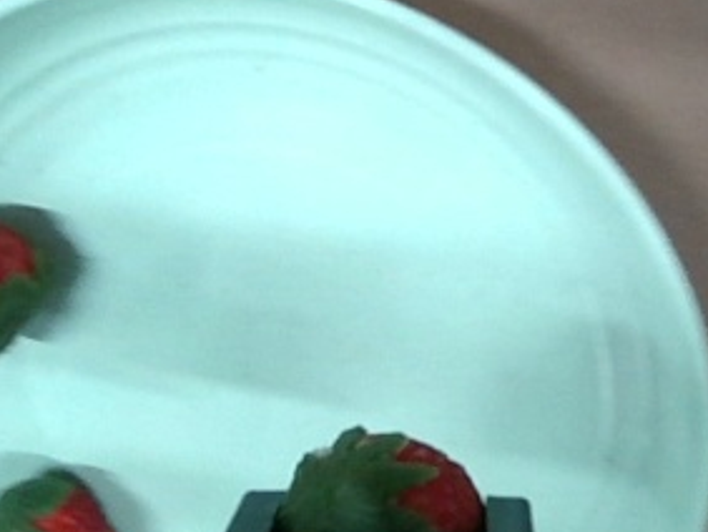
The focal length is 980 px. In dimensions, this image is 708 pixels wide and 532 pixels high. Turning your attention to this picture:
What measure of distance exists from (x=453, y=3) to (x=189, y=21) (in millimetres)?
52

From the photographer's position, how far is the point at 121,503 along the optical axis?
247mm

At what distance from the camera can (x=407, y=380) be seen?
21.9 cm

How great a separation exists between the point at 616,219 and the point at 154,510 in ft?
0.449

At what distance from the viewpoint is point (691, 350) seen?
17.9 centimetres

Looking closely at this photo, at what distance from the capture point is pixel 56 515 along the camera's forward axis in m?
0.235

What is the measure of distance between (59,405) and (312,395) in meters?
0.063

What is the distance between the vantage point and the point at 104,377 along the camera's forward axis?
0.771ft

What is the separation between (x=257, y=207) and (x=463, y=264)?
46 millimetres

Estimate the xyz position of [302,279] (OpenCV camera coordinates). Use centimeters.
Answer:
(-1.1, 0.3, 21.5)

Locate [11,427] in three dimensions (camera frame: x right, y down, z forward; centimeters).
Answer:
(-8.2, 3.9, 24.4)

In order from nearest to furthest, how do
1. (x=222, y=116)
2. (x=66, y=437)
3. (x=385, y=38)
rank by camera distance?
(x=385, y=38)
(x=222, y=116)
(x=66, y=437)

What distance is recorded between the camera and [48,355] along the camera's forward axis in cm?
23.5

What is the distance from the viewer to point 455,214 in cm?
20.1

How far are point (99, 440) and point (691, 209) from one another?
148mm

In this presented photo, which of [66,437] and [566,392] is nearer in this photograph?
[566,392]

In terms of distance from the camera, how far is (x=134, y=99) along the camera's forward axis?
0.205 metres

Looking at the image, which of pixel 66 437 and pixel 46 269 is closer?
pixel 46 269

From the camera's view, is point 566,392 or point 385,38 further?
point 566,392

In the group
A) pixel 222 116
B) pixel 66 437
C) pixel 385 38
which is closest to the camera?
pixel 385 38

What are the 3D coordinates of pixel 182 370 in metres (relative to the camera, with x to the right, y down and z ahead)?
(-0.039, 0.024, 0.230)

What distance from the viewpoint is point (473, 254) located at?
0.670 feet

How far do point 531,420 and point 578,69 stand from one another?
0.256ft
